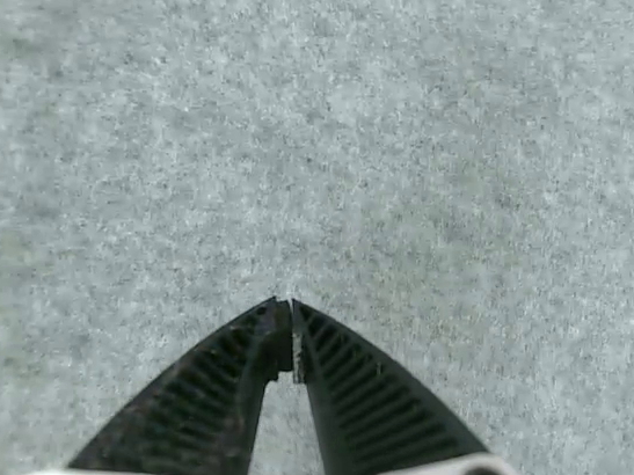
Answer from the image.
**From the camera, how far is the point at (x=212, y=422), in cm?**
about 9.1cm

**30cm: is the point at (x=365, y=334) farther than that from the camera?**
nope

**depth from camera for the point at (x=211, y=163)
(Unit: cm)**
about 19.8cm

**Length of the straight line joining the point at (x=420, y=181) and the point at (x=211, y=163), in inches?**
about 3.5in

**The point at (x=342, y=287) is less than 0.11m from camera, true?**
nope

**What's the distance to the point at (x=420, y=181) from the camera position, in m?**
about 0.227m

